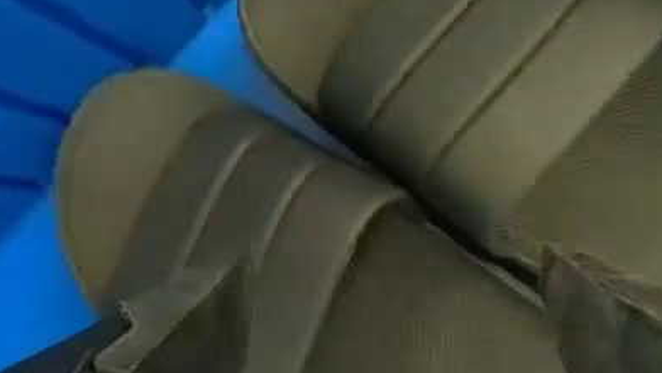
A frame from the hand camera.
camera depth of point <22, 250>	0.22m
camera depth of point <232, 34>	0.21m
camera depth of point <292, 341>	0.14m
